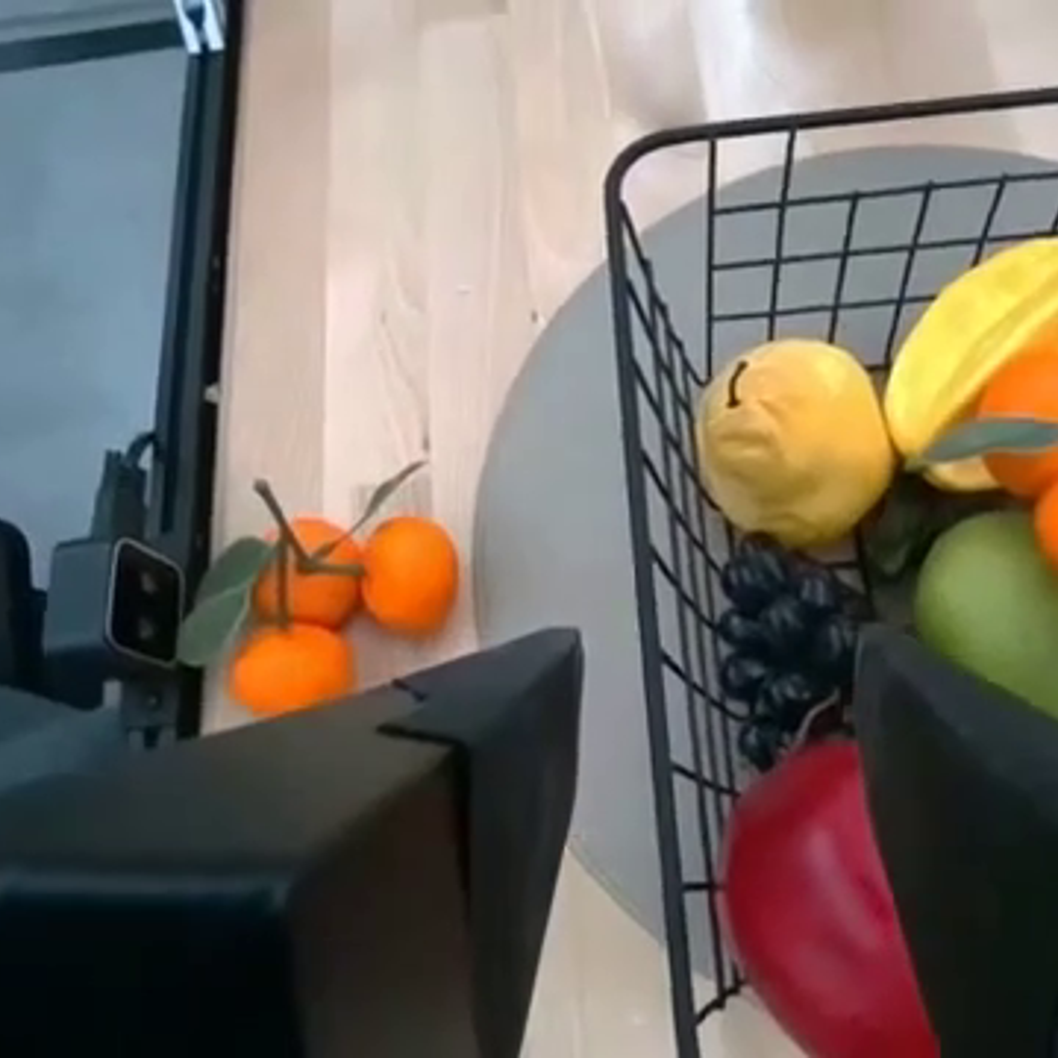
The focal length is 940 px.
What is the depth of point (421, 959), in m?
0.054
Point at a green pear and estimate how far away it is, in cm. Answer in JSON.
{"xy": [1018, 618], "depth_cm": 28.1}
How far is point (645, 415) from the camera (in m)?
0.395
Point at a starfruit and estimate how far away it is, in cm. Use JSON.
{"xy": [1009, 318], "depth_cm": 31.2}
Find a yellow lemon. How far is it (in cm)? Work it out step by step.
Pixel: (794, 442)
Edges: (770, 341), (817, 551)
Size in the image = √((817 − 770)² + (551 − 341)²) = 215 px
Actual size ≈ 7.6 cm
Depth = focal length × actual size / size in the image = 940 × 7.6 / 215 = 33.2 cm
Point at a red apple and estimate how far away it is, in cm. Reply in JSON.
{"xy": [824, 897], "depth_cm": 20.8}
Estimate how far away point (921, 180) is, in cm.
42.7
